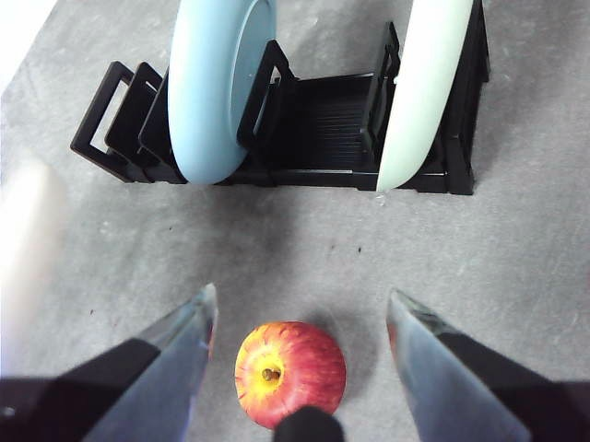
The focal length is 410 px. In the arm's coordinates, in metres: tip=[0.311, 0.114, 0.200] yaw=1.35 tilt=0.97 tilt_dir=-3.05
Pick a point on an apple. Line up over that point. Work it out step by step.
Apple: pixel (289, 364)
Going straight down, the gripper lands at: (411, 388)
Error right in the picture ≈ -0.062 m
Error up in the picture ≈ 0.009 m
Picture right, in the arm's axes = (cos(yaw), sin(yaw)) = (cos(1.35), sin(1.35)) = (0.219, 0.976)
Picture up, in the arm's axes = (-sin(yaw), cos(yaw)) = (-0.976, 0.219)
Move = error right × picture right + error up × picture up = -0.062 × (0.219, 0.976) + 0.009 × (-0.976, 0.219) = (-0.022, -0.059) m
New position = tip + move = (0.311, 0.114) + (-0.022, -0.059) = (0.289, 0.055) m
Length of the move = √((-0.022)² + (-0.059)²) = 0.063 m
Lined up before moving (within 0.02 m)? 0.063 ≥ 0.02, so no
